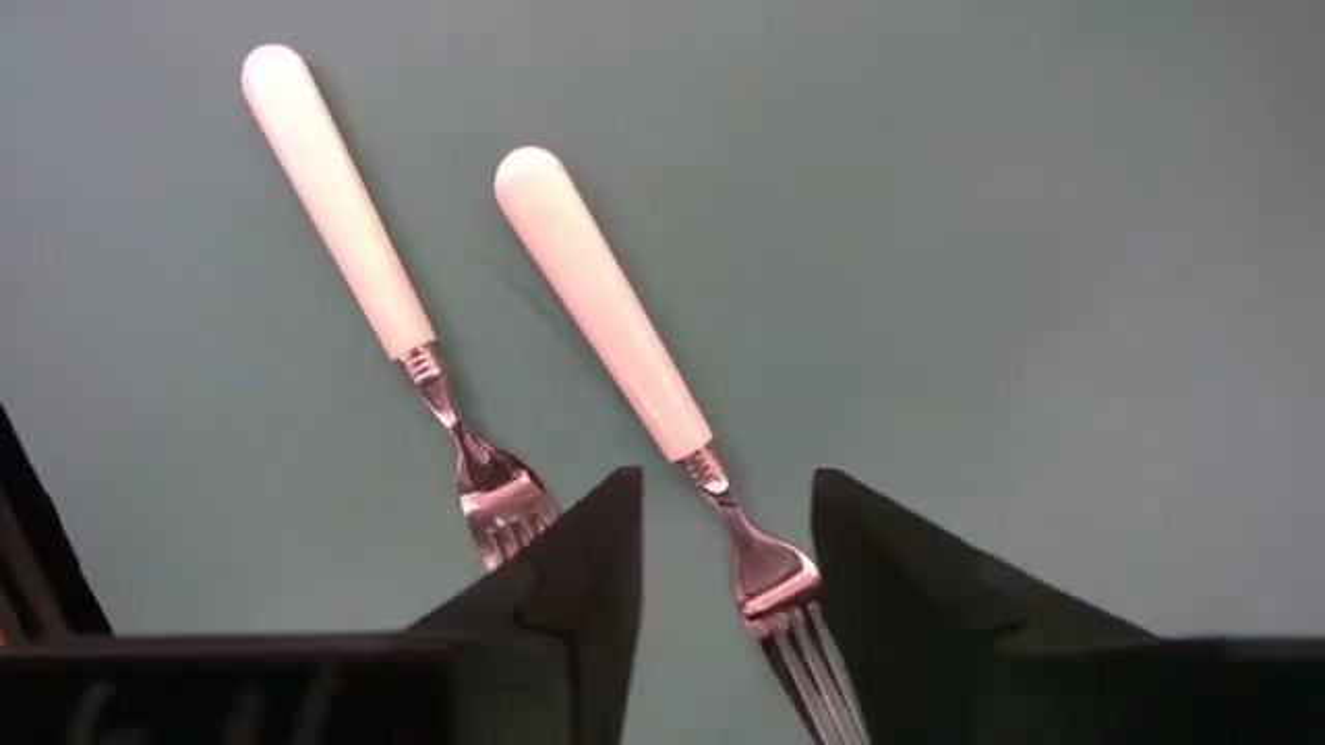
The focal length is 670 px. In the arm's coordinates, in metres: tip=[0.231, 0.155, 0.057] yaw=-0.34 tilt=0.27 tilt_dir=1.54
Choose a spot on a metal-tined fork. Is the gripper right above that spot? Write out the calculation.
Metal-tined fork: at (775, 578)
Where the gripper would land: (730, 438)
Offset right in the image ≈ 0.011 m
Offset up in the image ≈ -0.034 m
Image right, in the arm's axes = (cos(yaw), sin(yaw)) = (cos(-0.34), sin(-0.34)) = (0.943, -0.333)
Image up, in the arm's axes = (-sin(yaw), cos(yaw)) = (0.333, 0.943)
Move = offset right × image right + offset up × image up = 0.011 × (0.943, -0.333) + (-0.034) × (0.333, 0.943) = (-0.001, -0.036) m
New position = tip + move = (0.231, 0.155) + (-0.001, -0.036) = (0.230, 0.119) m
Distance to move = √((-0.001)² + (-0.036)²) = 0.036 m
Lined up (within 0.02 m)? 0.036 ≥ 0.02, so no
